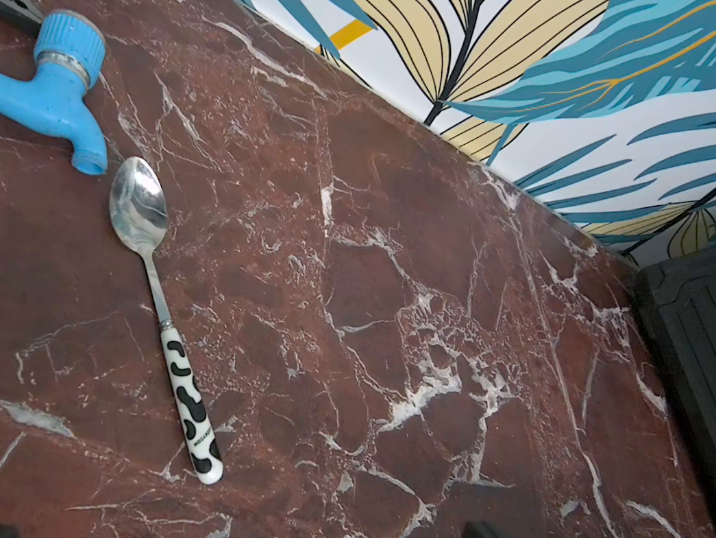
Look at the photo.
Is the cow-patterned spoon located at (154, 269) or the spot at (351, 278) the nearer one?
the cow-patterned spoon located at (154, 269)
How far off is the cow-patterned spoon located at (154, 269) from the spot at (351, 278), in mm?
167 mm
Check if the spot at (40, 437) is closer to camera than the spot at (72, 33).
yes
